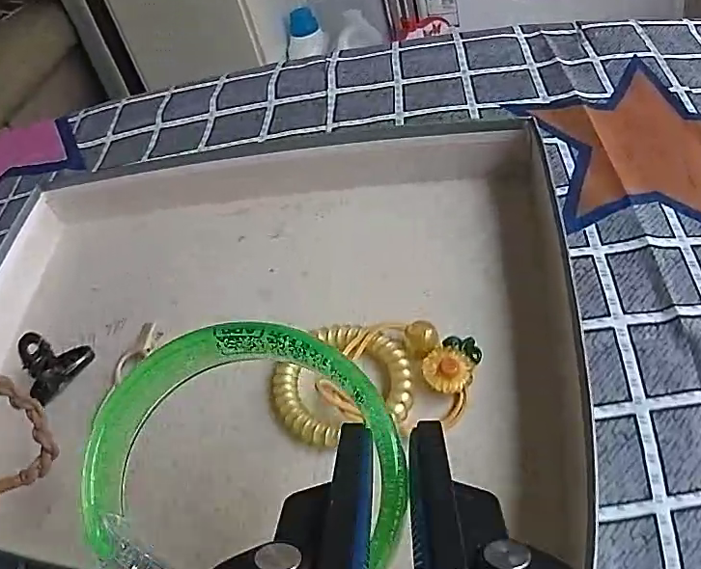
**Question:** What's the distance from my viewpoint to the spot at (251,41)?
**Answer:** roughly 99.5 cm

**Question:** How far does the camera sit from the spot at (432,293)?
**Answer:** roughly 25.0 cm

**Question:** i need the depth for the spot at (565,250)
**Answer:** roughly 21.0 cm

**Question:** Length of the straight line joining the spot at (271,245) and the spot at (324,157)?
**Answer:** roughly 5.1 cm

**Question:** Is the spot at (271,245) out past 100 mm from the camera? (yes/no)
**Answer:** yes

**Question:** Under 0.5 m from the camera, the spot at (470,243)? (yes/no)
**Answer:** yes

